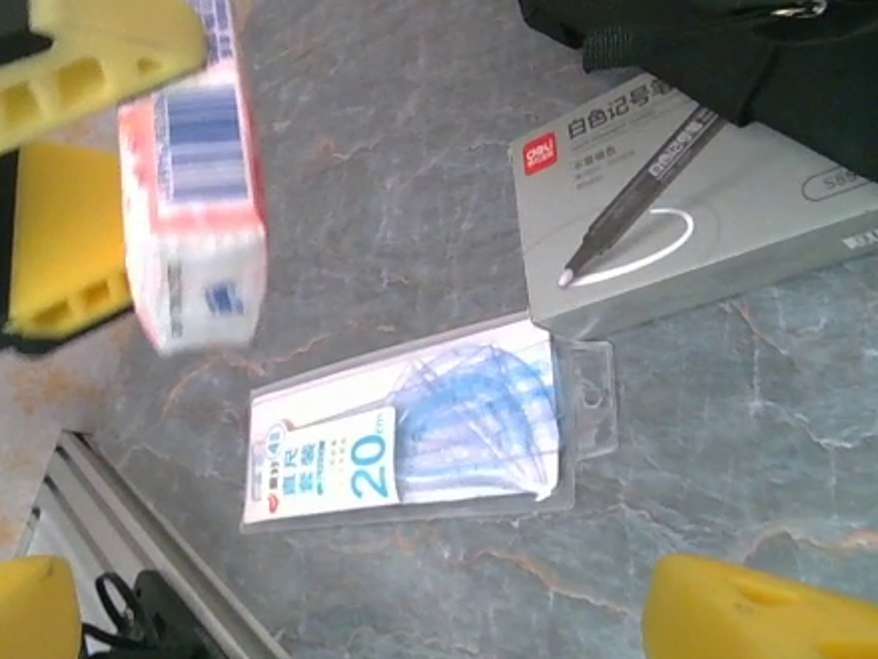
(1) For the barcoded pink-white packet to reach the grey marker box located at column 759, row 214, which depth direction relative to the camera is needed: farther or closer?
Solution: farther
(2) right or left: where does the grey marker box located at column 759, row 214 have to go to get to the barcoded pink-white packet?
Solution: left
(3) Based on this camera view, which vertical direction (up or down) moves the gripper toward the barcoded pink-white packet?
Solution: up
